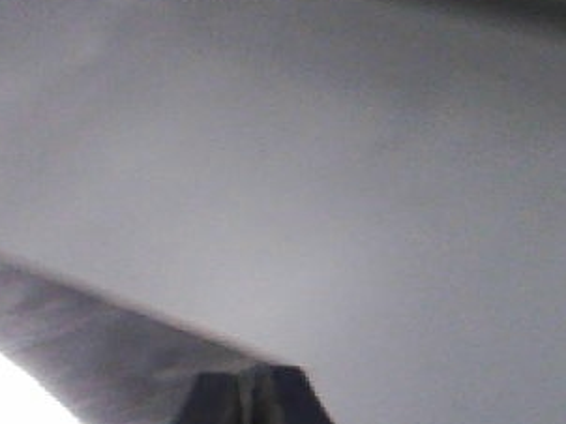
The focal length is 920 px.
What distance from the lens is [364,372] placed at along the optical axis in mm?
1414

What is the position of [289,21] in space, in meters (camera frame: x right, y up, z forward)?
(0.016, 0.465, 2.250)

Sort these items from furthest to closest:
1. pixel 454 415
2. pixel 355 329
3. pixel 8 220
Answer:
1. pixel 8 220
2. pixel 355 329
3. pixel 454 415

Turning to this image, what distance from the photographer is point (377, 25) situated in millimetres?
2253

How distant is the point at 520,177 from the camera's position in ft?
5.943

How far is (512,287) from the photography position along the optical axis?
1.574 m

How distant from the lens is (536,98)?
6.668 ft

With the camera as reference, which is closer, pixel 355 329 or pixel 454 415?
pixel 454 415

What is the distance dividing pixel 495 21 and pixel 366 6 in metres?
0.318

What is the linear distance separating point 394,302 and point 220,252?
0.312 metres

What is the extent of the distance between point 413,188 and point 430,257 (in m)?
0.195

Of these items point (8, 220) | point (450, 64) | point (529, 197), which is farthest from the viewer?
point (450, 64)

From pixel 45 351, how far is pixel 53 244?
47.32 inches

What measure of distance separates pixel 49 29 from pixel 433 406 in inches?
51.87

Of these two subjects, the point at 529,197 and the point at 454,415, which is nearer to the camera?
the point at 454,415

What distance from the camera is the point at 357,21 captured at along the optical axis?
2.266 metres

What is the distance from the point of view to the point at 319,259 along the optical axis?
1602 mm

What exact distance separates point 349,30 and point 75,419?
1915mm

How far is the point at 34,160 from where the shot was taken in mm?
1782

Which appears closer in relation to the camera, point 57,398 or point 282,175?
point 57,398

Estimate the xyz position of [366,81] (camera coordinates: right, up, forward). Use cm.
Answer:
(18.5, 29.0, 205.8)

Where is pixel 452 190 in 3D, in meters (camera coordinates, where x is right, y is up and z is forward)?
(0.322, 0.041, 1.770)

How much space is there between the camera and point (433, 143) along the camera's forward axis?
74.13 inches
